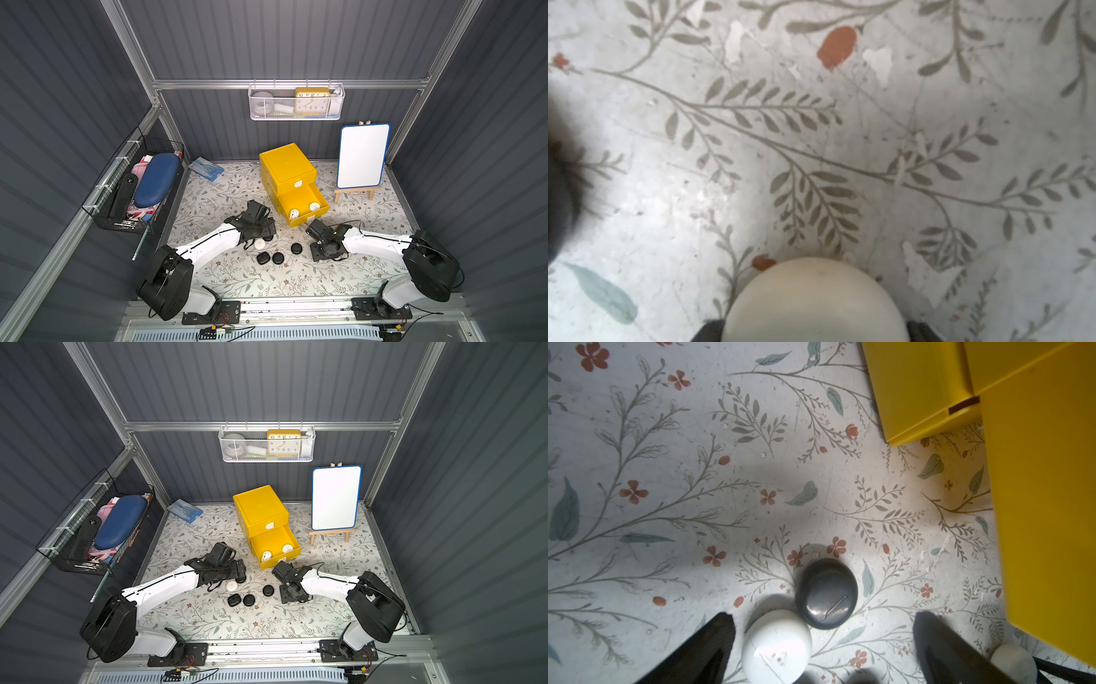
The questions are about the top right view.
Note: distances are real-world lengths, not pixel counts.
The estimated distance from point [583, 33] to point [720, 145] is 4.4 centimeters.
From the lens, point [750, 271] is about 10.1 centimeters away.
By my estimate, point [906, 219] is 9.4 centimeters from the camera.
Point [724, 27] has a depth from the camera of 8.1 centimeters.
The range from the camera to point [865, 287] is 9.1 centimeters.
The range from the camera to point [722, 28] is 8.1 centimeters.
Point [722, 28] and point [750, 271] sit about 6.5 centimeters from each other.
